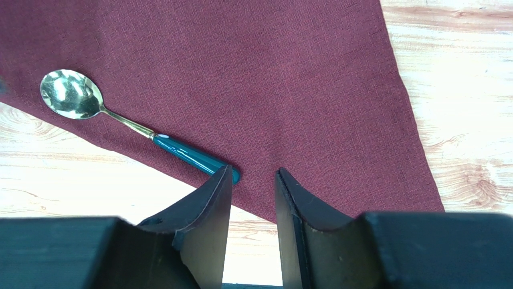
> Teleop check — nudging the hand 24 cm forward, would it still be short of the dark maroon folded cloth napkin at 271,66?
No.
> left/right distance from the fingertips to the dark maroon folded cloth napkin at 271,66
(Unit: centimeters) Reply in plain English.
1.5 cm right to line up with the dark maroon folded cloth napkin at 271,66.
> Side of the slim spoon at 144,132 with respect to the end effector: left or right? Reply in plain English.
I'm going with left.
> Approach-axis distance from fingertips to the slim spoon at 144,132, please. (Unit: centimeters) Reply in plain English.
Around 7.2 cm to go.
